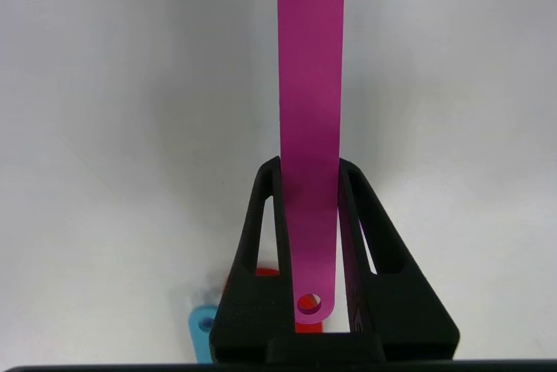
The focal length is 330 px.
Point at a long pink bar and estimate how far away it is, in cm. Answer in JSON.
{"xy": [310, 17], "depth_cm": 9.8}
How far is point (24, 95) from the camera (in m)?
0.145
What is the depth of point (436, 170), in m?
0.157
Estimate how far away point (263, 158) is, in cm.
15.4
